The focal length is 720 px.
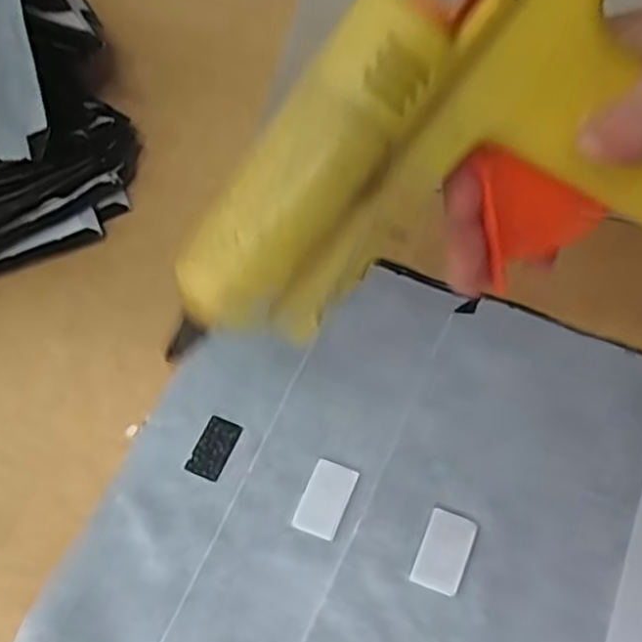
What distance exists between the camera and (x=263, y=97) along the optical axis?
18.05 inches

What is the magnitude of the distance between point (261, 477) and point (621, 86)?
0.671ft

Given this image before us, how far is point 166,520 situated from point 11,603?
2.79 inches

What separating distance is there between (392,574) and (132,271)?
0.202 metres

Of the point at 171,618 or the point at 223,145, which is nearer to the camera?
the point at 171,618

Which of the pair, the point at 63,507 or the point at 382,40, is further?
the point at 63,507

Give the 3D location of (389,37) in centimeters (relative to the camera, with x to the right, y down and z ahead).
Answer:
(1.8, -7.7, 20.2)

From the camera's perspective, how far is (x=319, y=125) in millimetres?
208

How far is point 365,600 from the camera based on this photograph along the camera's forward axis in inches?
11.26

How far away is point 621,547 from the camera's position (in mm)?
298

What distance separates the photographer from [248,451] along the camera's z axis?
1.065 feet

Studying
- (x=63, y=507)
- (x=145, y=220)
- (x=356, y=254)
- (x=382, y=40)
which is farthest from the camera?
(x=145, y=220)

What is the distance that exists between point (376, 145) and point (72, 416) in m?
0.207

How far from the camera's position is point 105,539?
11.82 inches

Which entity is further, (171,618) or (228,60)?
(228,60)

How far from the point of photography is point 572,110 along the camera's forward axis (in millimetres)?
221

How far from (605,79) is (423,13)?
0.059m

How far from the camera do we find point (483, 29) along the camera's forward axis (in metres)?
0.204

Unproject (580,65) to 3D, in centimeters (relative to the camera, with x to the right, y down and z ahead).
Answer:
(7.4, -7.3, 21.5)

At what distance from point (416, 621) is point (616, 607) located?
7.7 cm

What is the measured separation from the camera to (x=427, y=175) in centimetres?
22.9

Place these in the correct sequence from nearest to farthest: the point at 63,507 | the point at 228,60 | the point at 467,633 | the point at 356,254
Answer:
the point at 356,254 → the point at 467,633 → the point at 63,507 → the point at 228,60

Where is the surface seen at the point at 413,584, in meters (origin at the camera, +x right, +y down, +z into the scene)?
(0.037, 0.106, 0.289)
